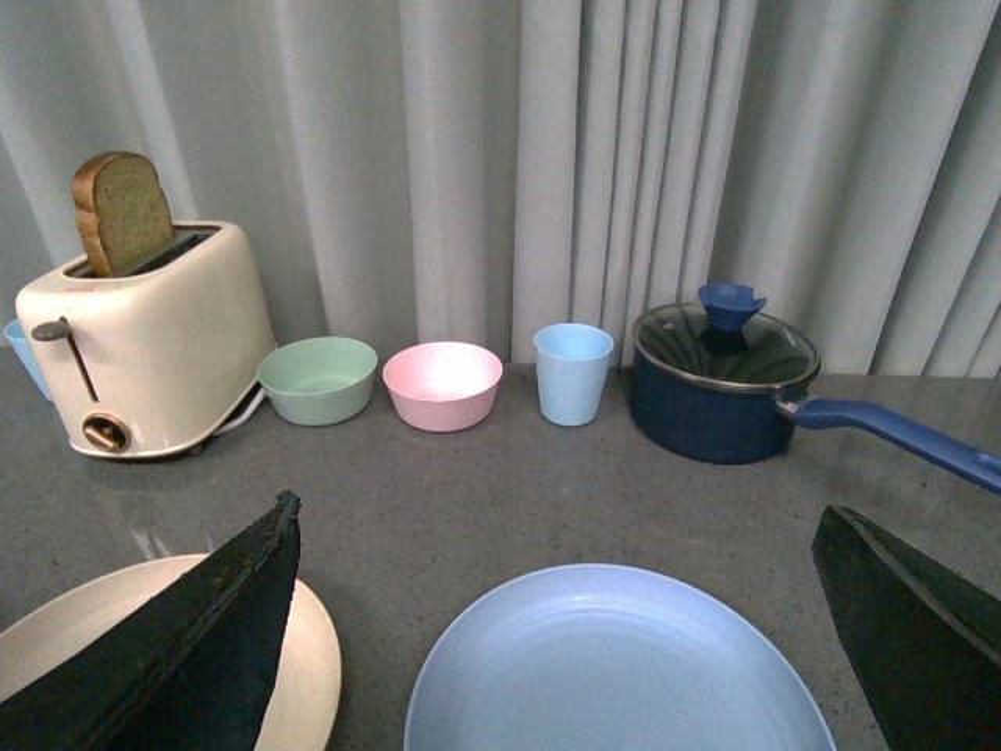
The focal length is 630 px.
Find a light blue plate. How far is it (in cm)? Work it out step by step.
Location: (618, 664)
Edges: (427, 657), (784, 657)
Apparent span = 784 - 427 = 357 px
Real span ≈ 20.7 cm
Depth = focal length × real span / apparent span = 630 × 20.7 / 357 = 36.5 cm
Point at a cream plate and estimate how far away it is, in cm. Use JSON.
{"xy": [318, 664], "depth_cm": 35.2}
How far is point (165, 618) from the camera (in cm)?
7.1
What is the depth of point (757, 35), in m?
0.540
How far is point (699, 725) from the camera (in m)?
0.345
